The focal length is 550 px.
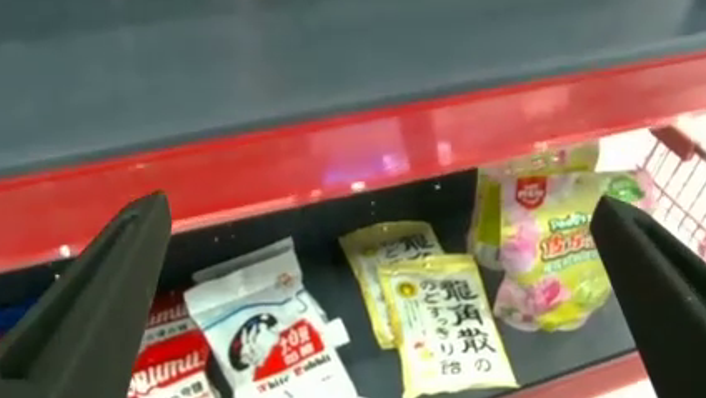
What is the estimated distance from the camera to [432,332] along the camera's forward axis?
64.0 centimetres

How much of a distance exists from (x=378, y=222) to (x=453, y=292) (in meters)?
0.155

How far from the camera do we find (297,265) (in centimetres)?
67.9

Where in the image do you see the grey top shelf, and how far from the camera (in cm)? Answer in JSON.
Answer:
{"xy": [353, 54], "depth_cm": 32.7}

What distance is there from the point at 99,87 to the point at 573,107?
0.266 metres

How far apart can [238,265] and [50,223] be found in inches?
18.21

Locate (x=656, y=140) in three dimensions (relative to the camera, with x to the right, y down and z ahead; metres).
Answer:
(0.378, -0.071, 0.695)

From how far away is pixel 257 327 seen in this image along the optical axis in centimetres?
61.5

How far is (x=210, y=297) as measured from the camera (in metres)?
0.634

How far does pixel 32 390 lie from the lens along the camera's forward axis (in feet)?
0.242

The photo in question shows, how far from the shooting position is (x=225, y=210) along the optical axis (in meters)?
0.271

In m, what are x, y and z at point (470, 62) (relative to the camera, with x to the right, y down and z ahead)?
(0.066, -0.076, 0.317)

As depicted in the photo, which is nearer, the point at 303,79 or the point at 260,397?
the point at 303,79

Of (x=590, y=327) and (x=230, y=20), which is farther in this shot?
(x=590, y=327)

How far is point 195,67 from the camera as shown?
0.319 metres

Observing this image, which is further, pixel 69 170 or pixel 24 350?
pixel 69 170

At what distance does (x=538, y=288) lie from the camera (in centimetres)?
63.4

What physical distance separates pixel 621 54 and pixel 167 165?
263 millimetres
